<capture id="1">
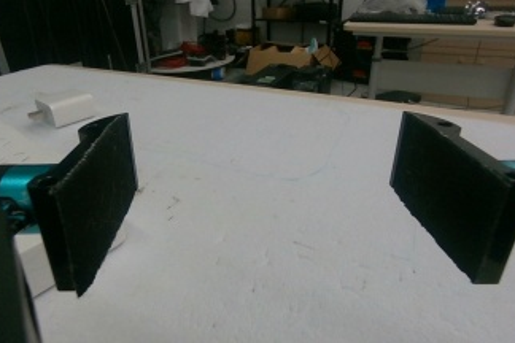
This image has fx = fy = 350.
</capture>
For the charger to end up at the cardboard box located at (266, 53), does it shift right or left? right
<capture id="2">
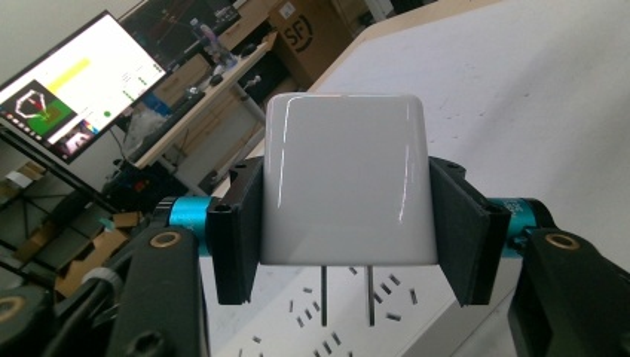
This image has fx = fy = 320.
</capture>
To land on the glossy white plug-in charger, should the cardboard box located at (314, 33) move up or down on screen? down
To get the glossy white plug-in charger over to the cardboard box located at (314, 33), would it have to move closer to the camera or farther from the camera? farther
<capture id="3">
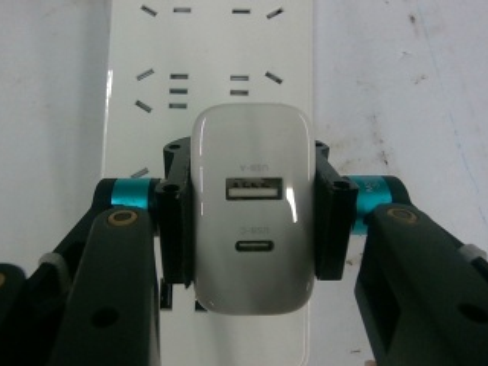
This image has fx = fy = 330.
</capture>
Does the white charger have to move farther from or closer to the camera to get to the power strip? farther
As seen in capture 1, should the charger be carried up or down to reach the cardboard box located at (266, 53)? up
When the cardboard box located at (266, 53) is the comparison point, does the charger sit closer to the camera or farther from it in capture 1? closer
